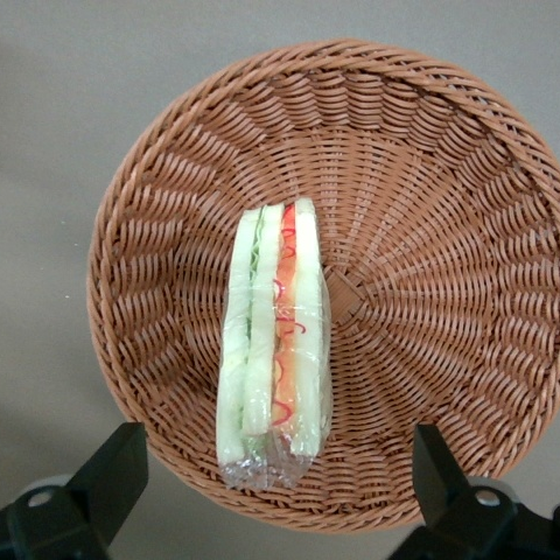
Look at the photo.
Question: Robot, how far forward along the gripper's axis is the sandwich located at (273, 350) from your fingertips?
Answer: 0.058 m

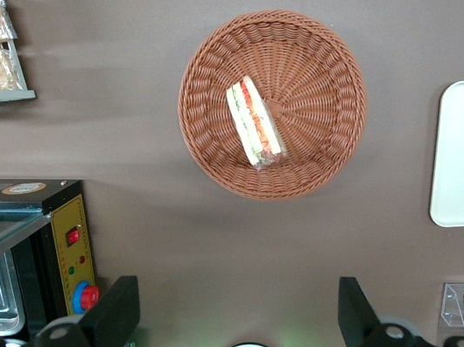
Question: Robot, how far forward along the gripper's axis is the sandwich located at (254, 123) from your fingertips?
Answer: 0.347 m

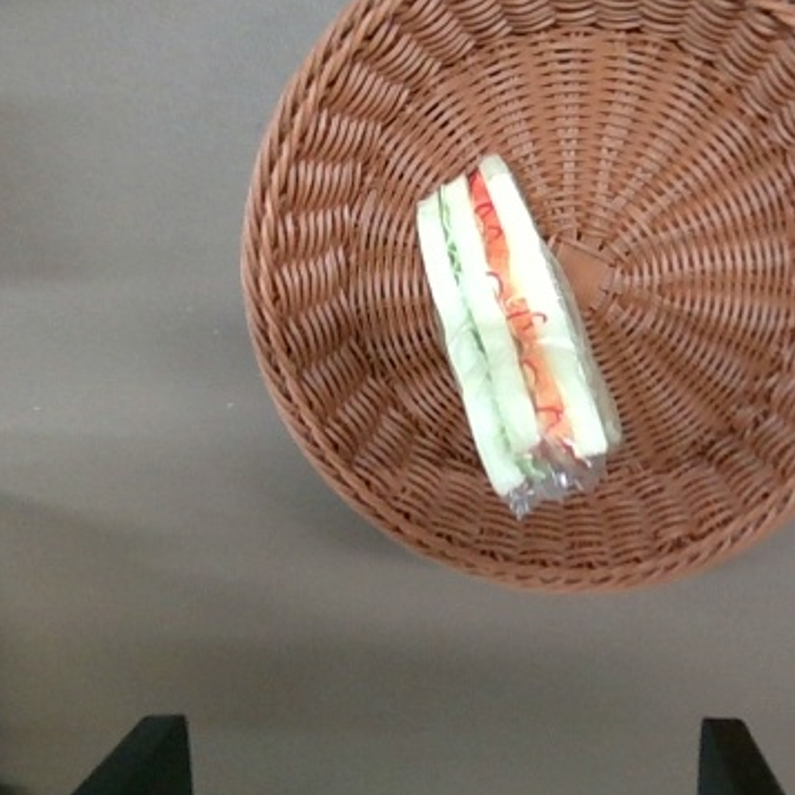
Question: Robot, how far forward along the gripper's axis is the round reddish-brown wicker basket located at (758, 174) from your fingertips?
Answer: 0.256 m

